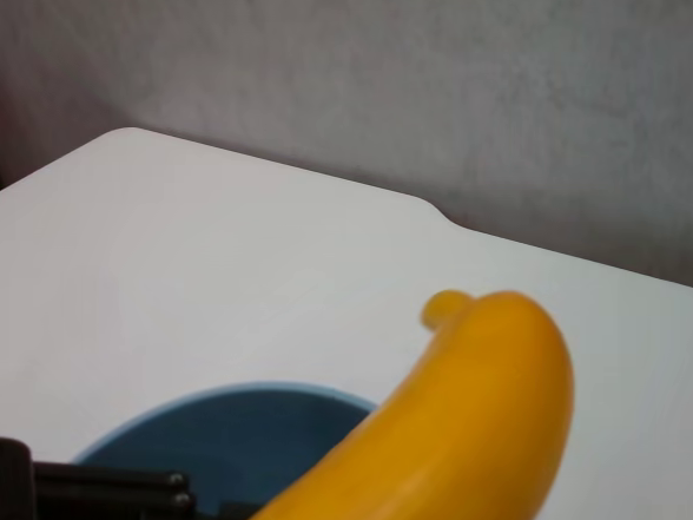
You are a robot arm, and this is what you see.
Q: Which one is deeper in the image, the spot at (684, 421) or the spot at (281, 193)?
[A] the spot at (281, 193)
[B] the spot at (684, 421)
A: [A] the spot at (281, 193)
Q: Which one is deeper in the image, the spot at (139, 202) or the spot at (420, 119)?
[A] the spot at (139, 202)
[B] the spot at (420, 119)
A: [A] the spot at (139, 202)
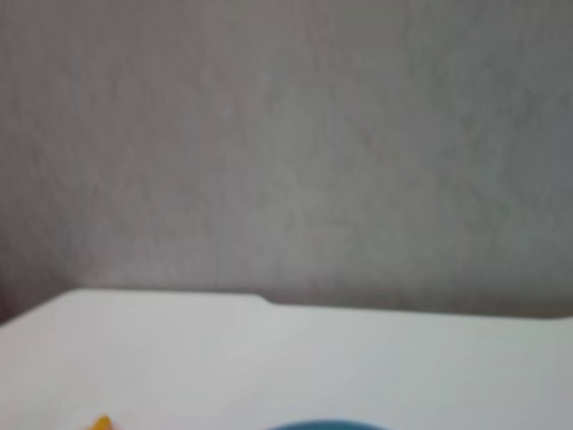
Q: Which one is deeper in the image, the spot at (83, 367) or the spot at (270, 378)?
[A] the spot at (270, 378)
[B] the spot at (83, 367)
A: [B] the spot at (83, 367)
Q: Which one is deeper in the image, the spot at (175, 13) or the spot at (490, 49)?
[A] the spot at (175, 13)
[B] the spot at (490, 49)
A: [A] the spot at (175, 13)
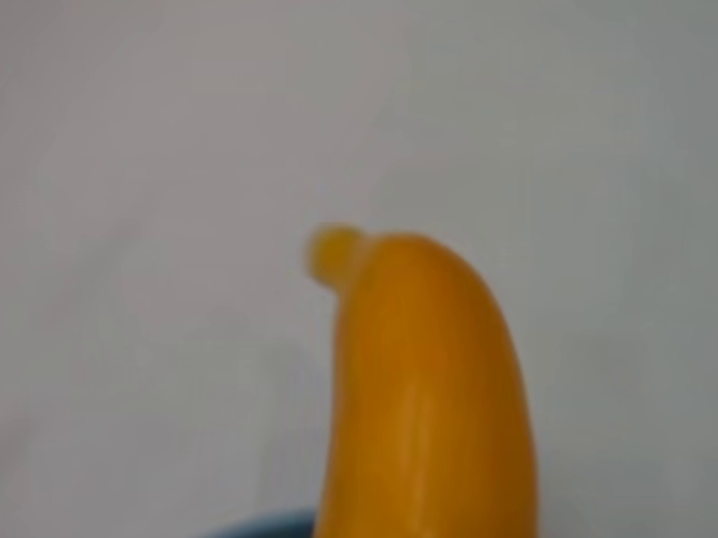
Q: Which one is deeper in the image, the spot at (295, 390) or the spot at (229, 74)?
[A] the spot at (295, 390)
[B] the spot at (229, 74)
A: [B] the spot at (229, 74)
Q: Which one is deeper in the image, the spot at (163, 385) or the spot at (205, 36)?
[A] the spot at (163, 385)
[B] the spot at (205, 36)
A: [B] the spot at (205, 36)
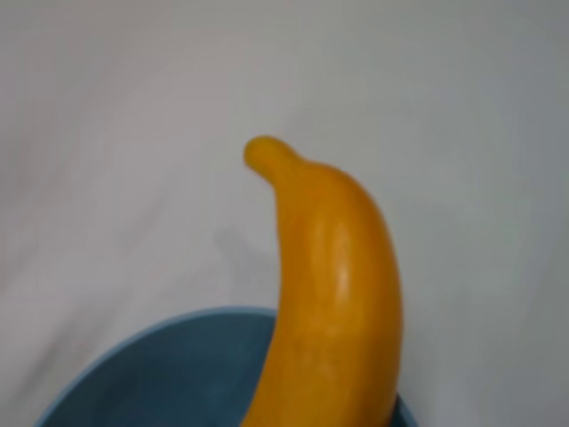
Q: Which one is deeper in the image, the spot at (55, 132) or the spot at (441, 270)?
[A] the spot at (441, 270)
[B] the spot at (55, 132)
A: [B] the spot at (55, 132)
Q: Which one is deeper in the image, the spot at (427, 277) or the spot at (150, 121)?
[A] the spot at (427, 277)
[B] the spot at (150, 121)
A: [B] the spot at (150, 121)
